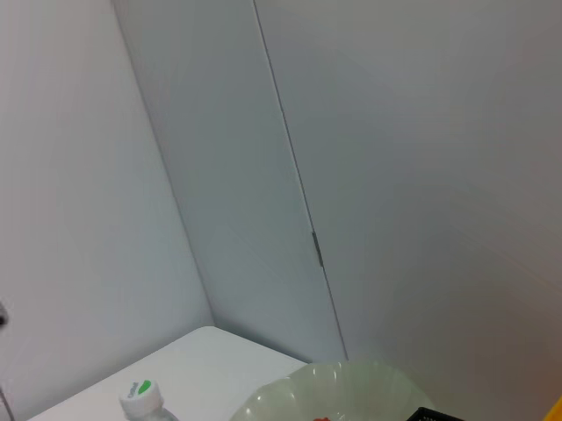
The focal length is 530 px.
Estimate the true distance between the spot at (385, 127) and the spot at (18, 319). Answer in metres. Return JSON. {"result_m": 0.646}
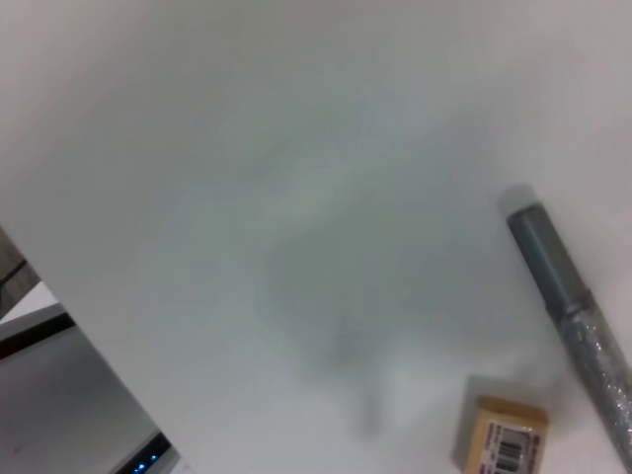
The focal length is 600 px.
Estimate the true distance between the spot at (61, 17) and the spot at (339, 297). Answer in metres. Return JSON. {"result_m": 0.141}
